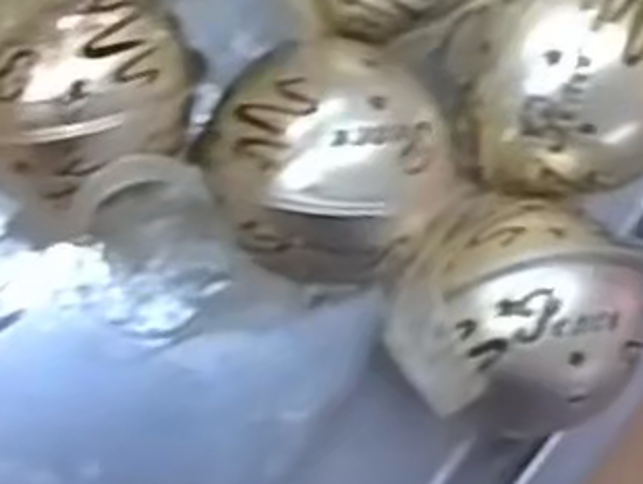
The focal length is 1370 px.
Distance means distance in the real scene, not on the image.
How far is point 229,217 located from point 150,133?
0.03m

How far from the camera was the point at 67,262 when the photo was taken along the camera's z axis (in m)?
0.33

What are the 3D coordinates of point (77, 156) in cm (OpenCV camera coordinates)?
(-5.0, -1.7, 28.0)

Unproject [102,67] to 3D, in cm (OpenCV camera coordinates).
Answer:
(-4.4, -3.5, 27.5)

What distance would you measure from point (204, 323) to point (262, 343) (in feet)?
0.05

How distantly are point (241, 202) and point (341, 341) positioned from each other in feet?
0.18

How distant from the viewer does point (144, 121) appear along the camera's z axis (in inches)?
11.19

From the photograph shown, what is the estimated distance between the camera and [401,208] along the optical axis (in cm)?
29.0

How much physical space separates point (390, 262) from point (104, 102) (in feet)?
0.23

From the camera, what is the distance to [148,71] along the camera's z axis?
0.28 meters

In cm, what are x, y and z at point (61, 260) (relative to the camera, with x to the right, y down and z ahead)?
(-6.2, 0.4, 32.6)

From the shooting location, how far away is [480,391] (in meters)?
0.29

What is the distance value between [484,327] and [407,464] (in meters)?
0.06

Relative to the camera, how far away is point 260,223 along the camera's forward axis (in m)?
0.29

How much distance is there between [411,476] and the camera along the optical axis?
33.6 cm

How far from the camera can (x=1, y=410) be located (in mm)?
326

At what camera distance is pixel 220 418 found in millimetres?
330
